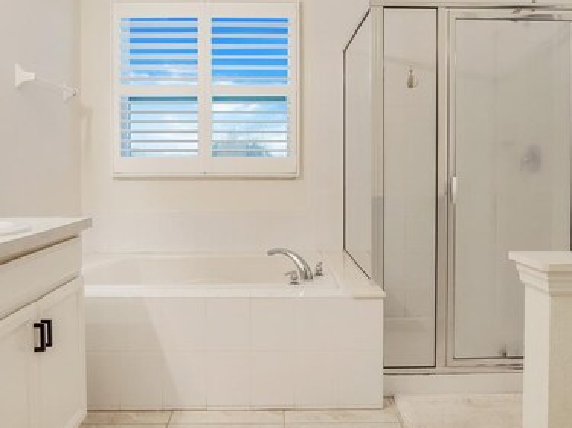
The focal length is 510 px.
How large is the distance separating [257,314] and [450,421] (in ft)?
3.06

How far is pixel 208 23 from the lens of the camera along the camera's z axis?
319 cm

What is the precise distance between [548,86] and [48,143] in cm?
260

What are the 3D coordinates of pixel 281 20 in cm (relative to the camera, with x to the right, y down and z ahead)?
(-3, -124, 321)

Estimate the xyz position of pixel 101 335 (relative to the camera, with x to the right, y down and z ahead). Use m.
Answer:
(-0.81, 0.54, 2.24)

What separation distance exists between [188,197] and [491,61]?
76.1 inches

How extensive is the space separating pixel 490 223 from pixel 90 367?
2.00 metres

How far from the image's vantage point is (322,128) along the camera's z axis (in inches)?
129

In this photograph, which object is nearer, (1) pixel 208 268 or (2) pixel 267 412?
(2) pixel 267 412

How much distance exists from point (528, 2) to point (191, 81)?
1973mm

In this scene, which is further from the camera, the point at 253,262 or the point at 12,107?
the point at 253,262

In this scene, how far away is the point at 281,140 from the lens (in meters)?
3.25

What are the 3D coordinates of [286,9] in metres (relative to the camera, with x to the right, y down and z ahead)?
(0.00, -1.30, 3.20)

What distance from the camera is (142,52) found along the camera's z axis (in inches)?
127

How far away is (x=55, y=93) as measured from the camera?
283 centimetres

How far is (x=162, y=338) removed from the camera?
224cm

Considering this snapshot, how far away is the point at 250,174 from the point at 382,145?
3.47ft

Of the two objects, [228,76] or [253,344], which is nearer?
[253,344]

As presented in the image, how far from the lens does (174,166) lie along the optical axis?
3.24 metres

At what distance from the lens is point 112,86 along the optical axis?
10.6 ft

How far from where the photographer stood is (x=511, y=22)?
8.02 feet
